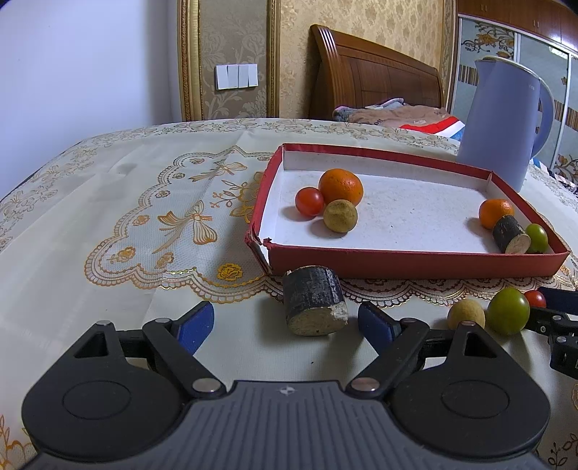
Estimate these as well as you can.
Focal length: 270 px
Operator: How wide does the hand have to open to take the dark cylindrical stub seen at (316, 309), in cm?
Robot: 3.2 centimeters
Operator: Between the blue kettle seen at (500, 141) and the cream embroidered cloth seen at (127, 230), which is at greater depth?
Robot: The blue kettle
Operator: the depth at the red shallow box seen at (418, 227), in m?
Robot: 0.243 meters
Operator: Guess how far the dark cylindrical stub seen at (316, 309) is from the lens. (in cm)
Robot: 13.4 centimeters
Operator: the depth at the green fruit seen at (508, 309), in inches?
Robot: 5.3 inches
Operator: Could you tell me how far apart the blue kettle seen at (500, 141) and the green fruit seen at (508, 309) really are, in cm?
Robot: 35.7 centimeters
